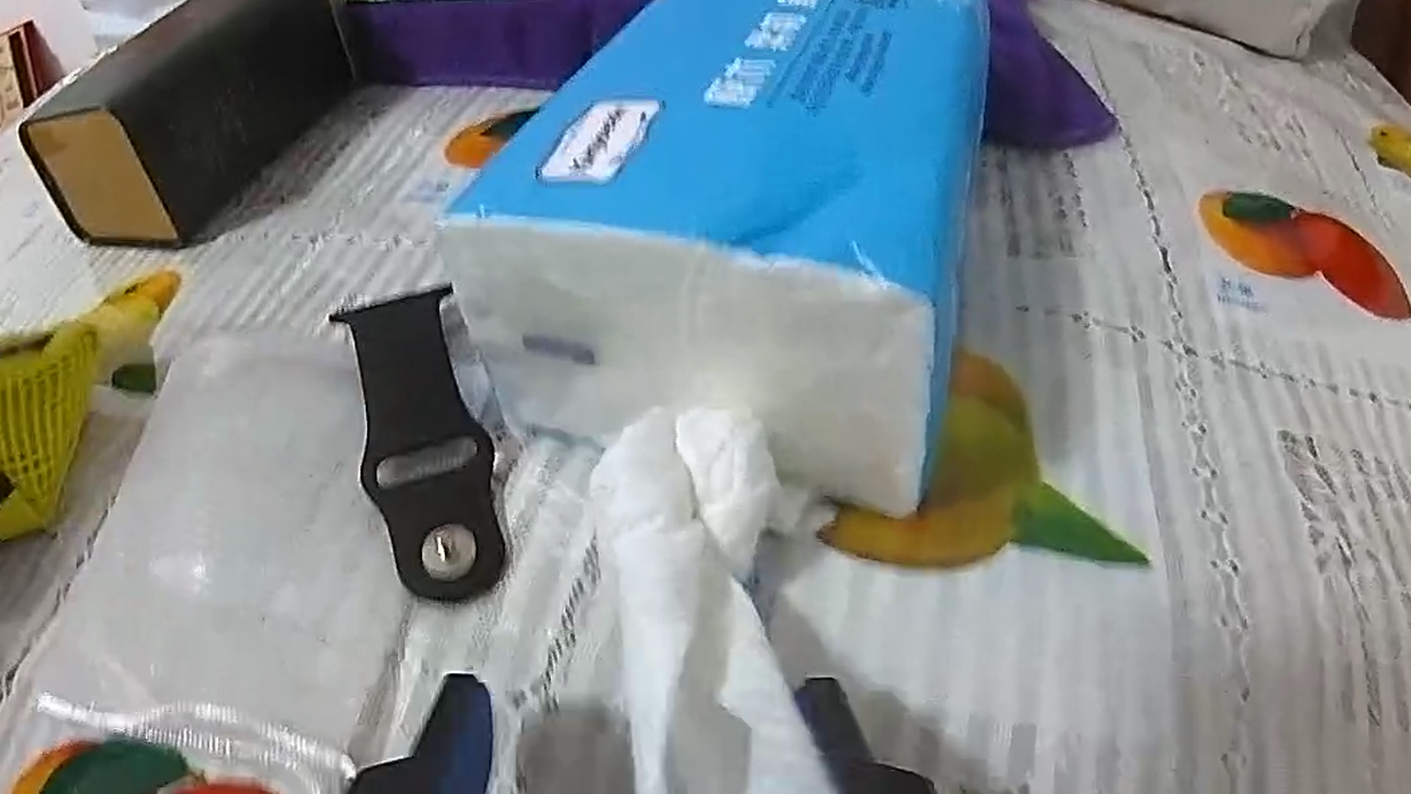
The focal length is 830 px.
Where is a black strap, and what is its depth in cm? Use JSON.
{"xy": [424, 448], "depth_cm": 16.8}
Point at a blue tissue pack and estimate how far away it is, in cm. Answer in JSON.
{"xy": [759, 153], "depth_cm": 13.1}
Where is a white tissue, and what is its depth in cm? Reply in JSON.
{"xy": [718, 649], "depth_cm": 11.6}
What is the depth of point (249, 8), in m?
0.244
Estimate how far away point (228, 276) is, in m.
0.234
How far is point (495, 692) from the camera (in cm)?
13.9
